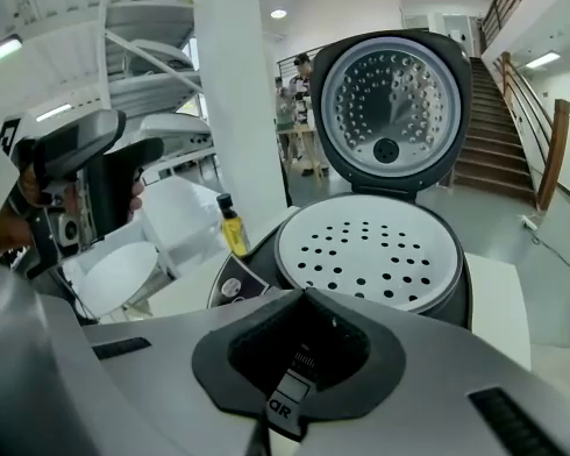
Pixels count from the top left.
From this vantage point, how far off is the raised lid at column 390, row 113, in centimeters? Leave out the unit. 21.9
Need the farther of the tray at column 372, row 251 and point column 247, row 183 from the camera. point column 247, row 183
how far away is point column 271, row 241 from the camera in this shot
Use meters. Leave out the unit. 0.253
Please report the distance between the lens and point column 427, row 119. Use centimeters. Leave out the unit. 18.8
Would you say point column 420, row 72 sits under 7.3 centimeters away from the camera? nope
